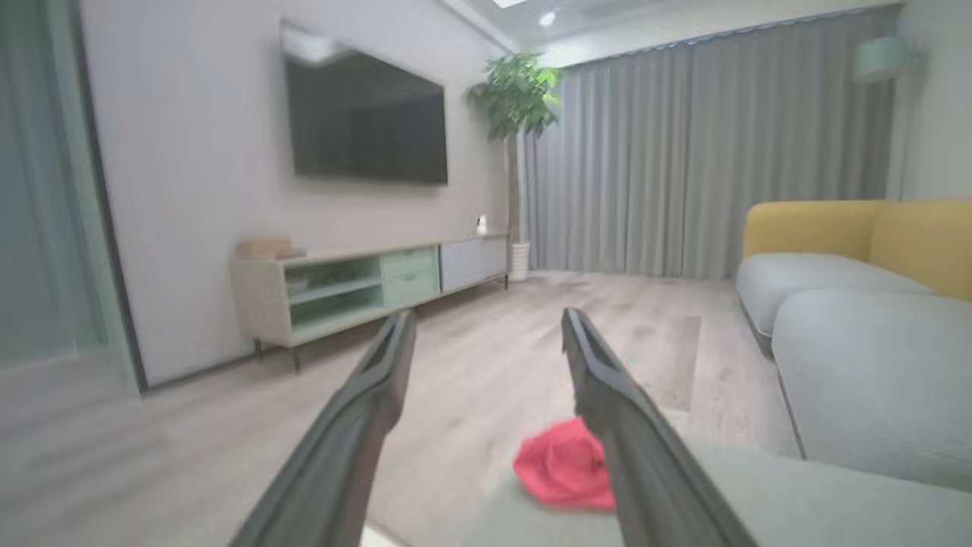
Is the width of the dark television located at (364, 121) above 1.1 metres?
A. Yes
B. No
B.
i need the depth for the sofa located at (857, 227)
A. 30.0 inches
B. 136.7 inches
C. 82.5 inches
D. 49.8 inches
C.
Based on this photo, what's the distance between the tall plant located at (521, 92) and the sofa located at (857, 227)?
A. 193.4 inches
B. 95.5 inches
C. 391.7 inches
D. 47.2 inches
B.
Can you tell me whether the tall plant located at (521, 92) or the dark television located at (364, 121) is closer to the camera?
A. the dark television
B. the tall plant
A.
